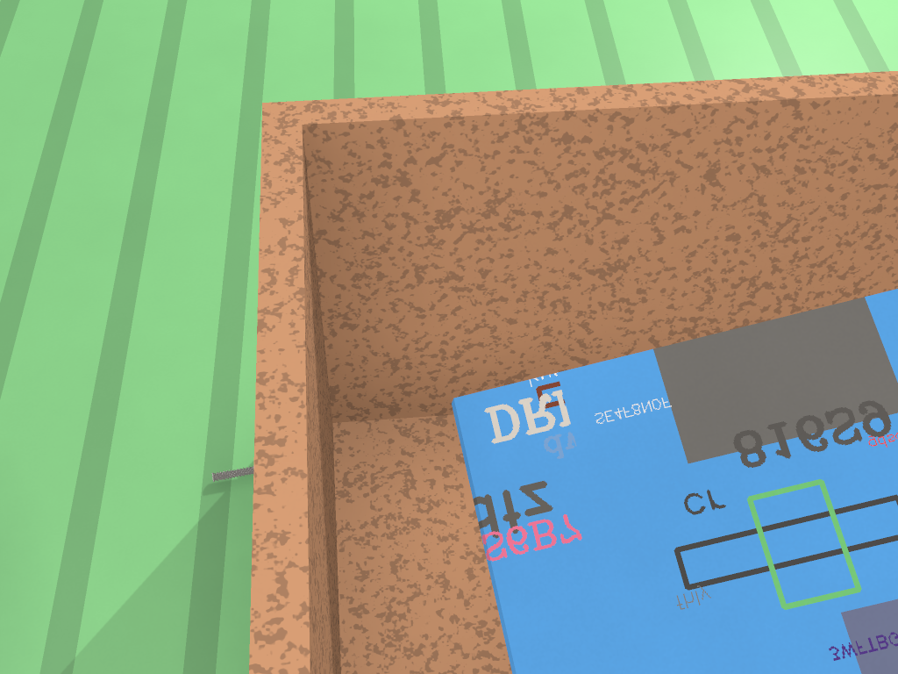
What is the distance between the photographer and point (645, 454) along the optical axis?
25.6cm

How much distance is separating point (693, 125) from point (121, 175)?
0.253 m

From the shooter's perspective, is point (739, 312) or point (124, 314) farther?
point (124, 314)

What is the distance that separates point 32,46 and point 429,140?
0.992ft

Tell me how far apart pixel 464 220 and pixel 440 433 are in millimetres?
83

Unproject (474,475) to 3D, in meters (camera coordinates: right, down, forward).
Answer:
(0.006, 0.030, 0.259)

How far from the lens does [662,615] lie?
243mm

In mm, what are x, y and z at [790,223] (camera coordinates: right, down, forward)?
(97, -32, 342)

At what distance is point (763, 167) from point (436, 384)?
0.119m

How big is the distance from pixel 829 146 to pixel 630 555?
13.7 cm

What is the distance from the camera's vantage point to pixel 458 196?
32.4 cm

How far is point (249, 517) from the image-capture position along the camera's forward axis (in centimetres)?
36.6

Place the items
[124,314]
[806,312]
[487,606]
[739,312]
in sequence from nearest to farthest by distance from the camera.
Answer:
[806,312] → [487,606] → [739,312] → [124,314]

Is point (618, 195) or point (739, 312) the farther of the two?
point (739, 312)

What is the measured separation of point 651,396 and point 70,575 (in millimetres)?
187

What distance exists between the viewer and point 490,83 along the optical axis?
52.1 centimetres

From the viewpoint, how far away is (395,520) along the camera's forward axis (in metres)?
0.361

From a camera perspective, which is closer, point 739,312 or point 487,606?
point 487,606

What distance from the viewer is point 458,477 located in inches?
14.67

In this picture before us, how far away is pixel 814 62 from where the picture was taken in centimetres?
53.3

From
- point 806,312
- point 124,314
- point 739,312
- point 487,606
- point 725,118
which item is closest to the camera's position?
point 806,312

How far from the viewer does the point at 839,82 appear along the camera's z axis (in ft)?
1.037

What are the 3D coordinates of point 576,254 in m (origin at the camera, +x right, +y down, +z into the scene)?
(0.036, -0.023, 0.343)
